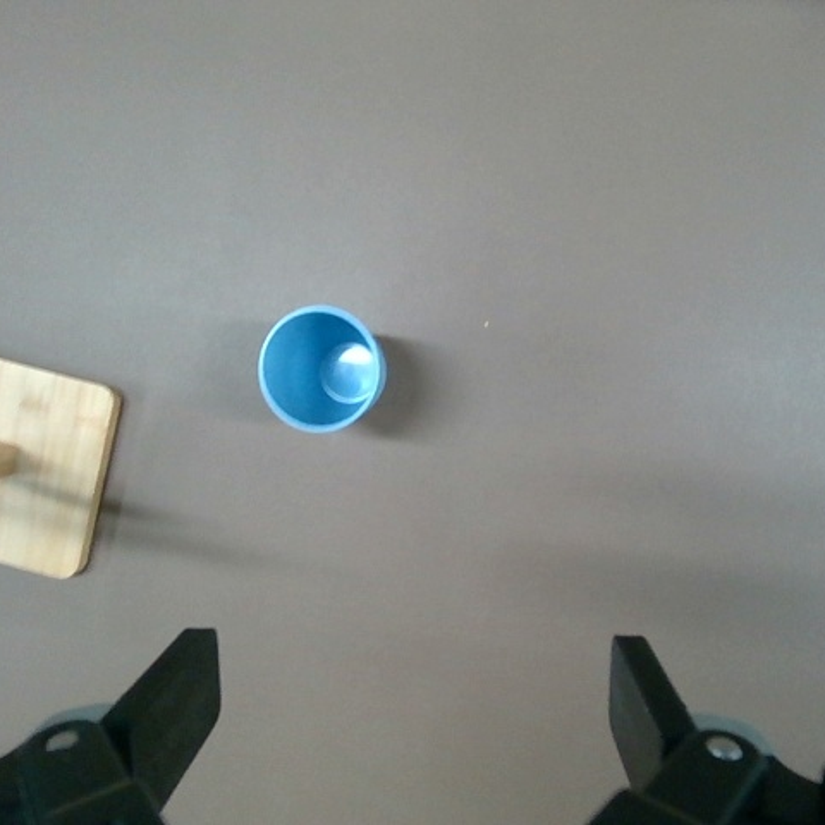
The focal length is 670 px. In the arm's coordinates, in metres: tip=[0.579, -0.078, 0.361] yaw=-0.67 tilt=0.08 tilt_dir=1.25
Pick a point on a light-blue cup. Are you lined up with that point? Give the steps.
Light-blue cup: pixel (320, 365)
Where the gripper would land: (458, 494)
Offset right in the picture ≈ -0.102 m
Offset up in the picture ≈ 0.103 m
Picture right, in the arm's axes = (cos(yaw), sin(yaw)) = (cos(-0.67), sin(-0.67)) = (0.784, -0.621)
Picture up, in the arm's axes = (-sin(yaw), cos(yaw)) = (0.621, 0.784)
Move = offset right × picture right + offset up × picture up = -0.102 × (0.784, -0.621) + 0.103 × (0.621, 0.784) = (-0.016, 0.144) m
Target = tip + move = (0.579, -0.078) + (-0.016, 0.144) = (0.563, 0.066) m
Distance to move = √((-0.016)² + 0.144²) = 0.145 m
Lined up (within 0.02 m)? 0.145 ≥ 0.02, so no
